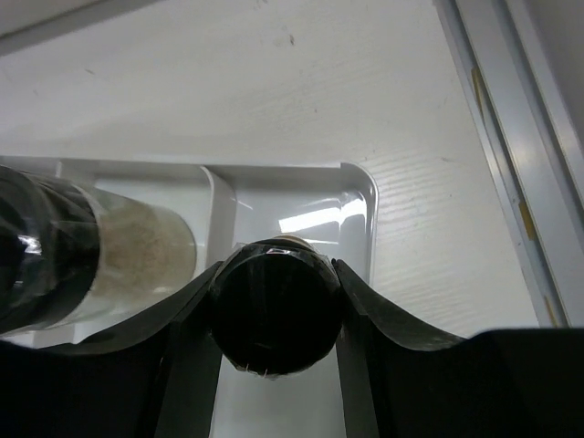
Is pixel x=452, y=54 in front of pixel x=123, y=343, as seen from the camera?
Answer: no
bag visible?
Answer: no
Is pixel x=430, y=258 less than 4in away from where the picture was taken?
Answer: no
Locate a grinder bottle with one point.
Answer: x=109, y=251
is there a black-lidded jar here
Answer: yes
